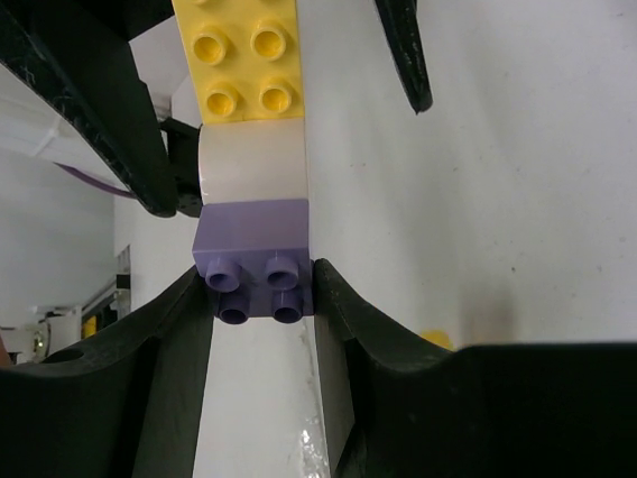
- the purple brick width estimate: 31 mm
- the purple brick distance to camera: 118 mm
